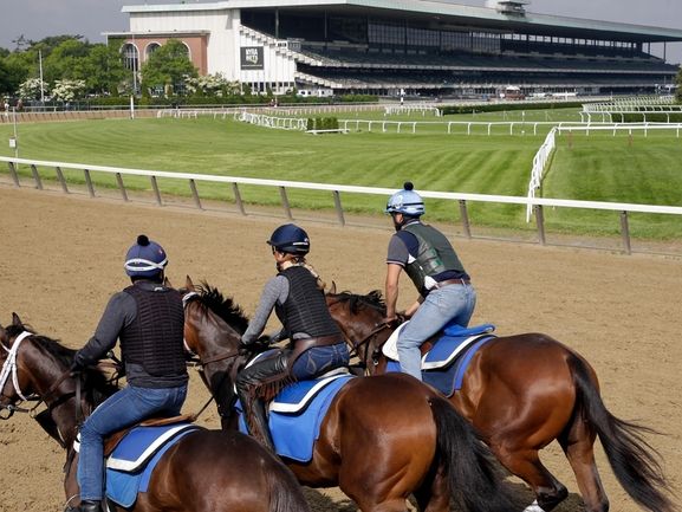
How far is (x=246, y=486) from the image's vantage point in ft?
15.0

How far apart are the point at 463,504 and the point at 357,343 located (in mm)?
2325

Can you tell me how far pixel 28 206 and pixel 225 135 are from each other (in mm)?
33941

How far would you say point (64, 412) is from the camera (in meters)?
5.89

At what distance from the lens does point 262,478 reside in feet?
15.1

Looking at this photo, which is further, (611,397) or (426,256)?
(611,397)

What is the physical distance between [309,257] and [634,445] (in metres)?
10.5

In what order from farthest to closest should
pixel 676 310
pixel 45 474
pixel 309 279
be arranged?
pixel 676 310 → pixel 45 474 → pixel 309 279

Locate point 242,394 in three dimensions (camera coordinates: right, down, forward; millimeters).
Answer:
(-633, 893, 6182)

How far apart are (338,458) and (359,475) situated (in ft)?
1.00

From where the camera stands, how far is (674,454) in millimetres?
7764

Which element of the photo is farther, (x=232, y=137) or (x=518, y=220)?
(x=232, y=137)

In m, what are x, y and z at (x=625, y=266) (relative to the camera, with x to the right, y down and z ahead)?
(4.61, 0.17, 15.30)

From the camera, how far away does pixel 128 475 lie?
201 inches

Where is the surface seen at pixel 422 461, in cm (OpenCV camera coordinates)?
(44, 111, 514)

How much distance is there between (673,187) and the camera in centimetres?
2498

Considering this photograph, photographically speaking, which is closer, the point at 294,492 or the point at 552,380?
the point at 294,492

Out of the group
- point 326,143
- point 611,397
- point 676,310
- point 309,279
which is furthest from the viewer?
point 326,143

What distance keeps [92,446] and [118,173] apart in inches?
778

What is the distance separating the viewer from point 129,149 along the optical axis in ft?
150

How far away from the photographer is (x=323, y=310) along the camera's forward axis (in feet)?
19.8

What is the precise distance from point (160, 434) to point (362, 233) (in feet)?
45.7

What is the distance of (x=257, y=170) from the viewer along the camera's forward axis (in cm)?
3480
